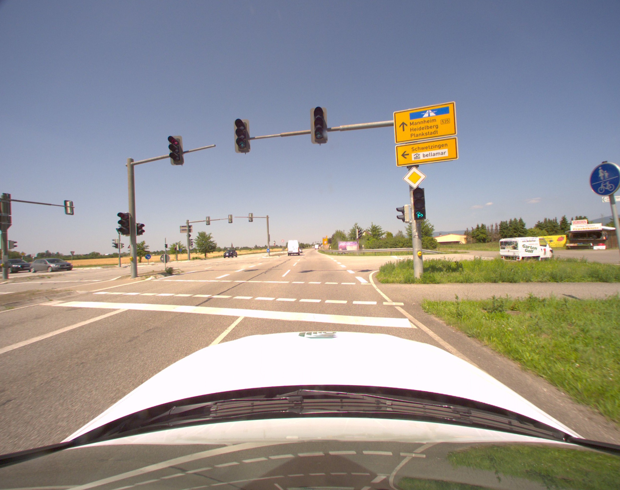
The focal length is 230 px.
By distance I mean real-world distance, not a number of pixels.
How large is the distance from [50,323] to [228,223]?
34.3m

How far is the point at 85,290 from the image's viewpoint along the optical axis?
9.09 m

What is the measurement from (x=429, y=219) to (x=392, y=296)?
1489 inches

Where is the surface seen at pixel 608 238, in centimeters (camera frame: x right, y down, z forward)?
(3260, -58, 2572)

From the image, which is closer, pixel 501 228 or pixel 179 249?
pixel 179 249

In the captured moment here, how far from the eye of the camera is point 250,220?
36.2 meters

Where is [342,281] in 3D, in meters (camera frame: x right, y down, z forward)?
(1.12, 1.50, 9.33)

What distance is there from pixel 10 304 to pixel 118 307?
3257mm

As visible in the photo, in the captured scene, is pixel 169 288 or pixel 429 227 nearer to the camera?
pixel 169 288

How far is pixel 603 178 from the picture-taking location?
4379 mm

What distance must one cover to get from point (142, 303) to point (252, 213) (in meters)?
31.1

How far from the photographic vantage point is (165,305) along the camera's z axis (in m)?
6.11

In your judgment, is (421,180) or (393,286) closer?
(393,286)

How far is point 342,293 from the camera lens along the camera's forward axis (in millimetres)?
7020

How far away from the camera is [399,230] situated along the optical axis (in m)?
54.0

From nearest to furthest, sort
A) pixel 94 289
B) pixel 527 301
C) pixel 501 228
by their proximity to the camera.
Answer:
pixel 527 301
pixel 94 289
pixel 501 228

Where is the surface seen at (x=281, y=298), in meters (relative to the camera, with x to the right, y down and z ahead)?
(-0.94, 1.55, 6.62)

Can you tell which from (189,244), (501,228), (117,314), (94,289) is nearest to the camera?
(117,314)

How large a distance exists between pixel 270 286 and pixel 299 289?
4.82ft

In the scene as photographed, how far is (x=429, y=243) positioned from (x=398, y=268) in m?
29.0

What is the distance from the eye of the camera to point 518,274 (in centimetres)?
829

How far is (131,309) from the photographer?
5.90 m

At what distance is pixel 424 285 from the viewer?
7.82 metres
